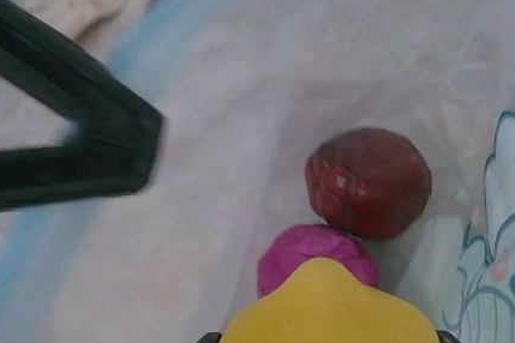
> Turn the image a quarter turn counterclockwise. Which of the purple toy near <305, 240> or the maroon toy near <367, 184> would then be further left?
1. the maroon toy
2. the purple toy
1
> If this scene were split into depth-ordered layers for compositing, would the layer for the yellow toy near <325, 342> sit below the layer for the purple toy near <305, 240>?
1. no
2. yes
1
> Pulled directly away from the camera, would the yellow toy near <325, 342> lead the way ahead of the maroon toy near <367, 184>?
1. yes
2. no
2
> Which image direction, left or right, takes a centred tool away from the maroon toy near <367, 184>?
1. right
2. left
2
